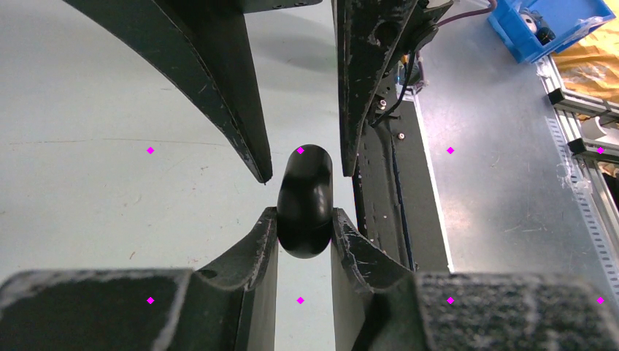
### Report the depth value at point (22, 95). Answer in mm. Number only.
303

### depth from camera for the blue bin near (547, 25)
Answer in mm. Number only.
739

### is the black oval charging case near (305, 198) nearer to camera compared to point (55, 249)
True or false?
true

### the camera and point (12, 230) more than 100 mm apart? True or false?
true

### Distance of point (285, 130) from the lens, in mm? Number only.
401

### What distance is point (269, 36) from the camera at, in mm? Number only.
450

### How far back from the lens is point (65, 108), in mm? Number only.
313

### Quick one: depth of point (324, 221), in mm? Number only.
122

